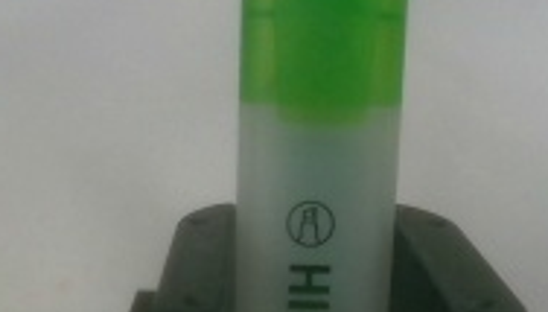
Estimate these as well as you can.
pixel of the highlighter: <322, 225>
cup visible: 0
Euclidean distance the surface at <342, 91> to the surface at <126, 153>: 6in
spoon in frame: 0
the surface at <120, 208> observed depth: 8in
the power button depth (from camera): not found
